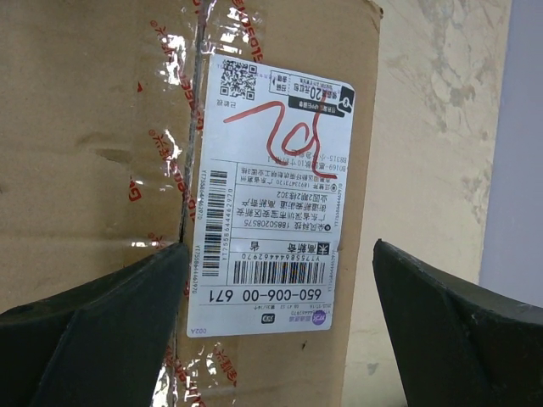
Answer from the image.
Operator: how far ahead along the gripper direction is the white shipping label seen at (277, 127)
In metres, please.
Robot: 0.048 m
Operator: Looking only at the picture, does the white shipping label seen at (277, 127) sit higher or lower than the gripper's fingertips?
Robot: higher
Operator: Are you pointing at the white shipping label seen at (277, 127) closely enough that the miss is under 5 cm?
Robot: yes
